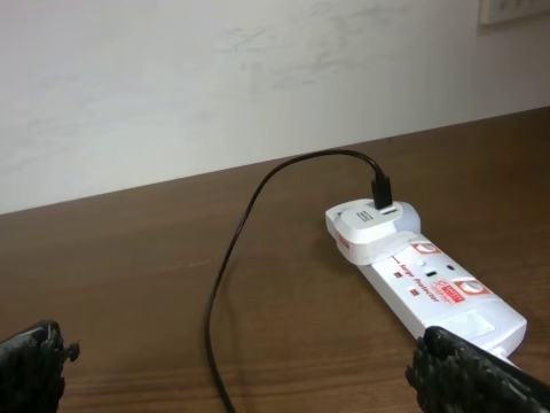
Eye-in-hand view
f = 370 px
**Question:** What depth would a depth sensor at the camera report for point (x=279, y=163) (mm)? Reply in plain English.
**Answer:** Roughly 608 millimetres from the viewpoint.

**Question:** What's the range from the camera to point (x=325, y=124) (mm)? Reply in plain English.
**Answer:** It's roughly 602 millimetres from the lens.

**Question:** Can you tell how far point (x=68, y=142) is from the camera (mm)? Reply in plain English.
**Answer:** 586 millimetres.

**Question:** Looking at this photo, what's the depth of point (x=130, y=88) (mm)? Reply in plain English.
**Answer:** Somewhere near 553 millimetres.

**Question:** Between point (x=97, y=129) and point (x=139, y=384), which is at greater depth? Reply in plain English.
**Answer:** The farther one is point (x=97, y=129).

**Question:** Where along the depth axis is point (x=250, y=371), counting from the camera (mm)? Reply in plain English.
**Answer:** The camera is 286 millimetres from point (x=250, y=371).

